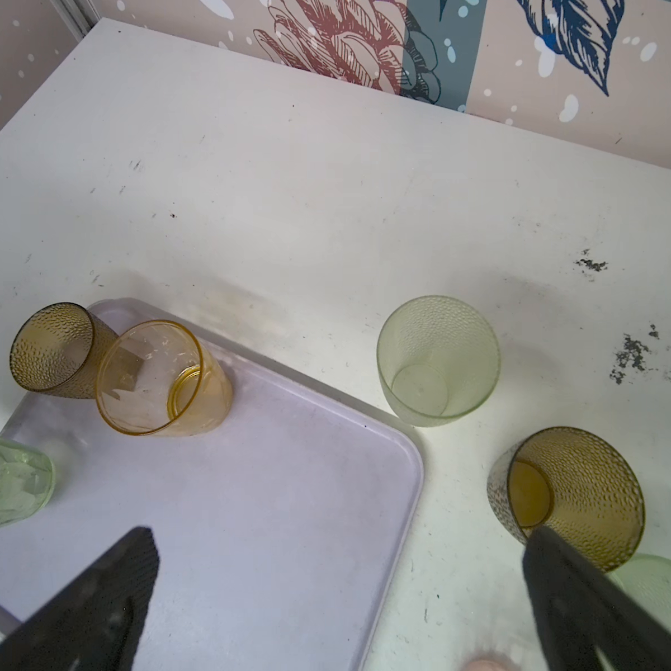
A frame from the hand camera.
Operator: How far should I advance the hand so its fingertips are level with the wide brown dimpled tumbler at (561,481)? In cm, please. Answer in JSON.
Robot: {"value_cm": 15.1}
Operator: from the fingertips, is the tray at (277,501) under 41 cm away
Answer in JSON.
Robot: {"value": true}
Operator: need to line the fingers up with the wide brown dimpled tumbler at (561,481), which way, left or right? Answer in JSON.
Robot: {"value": "right"}
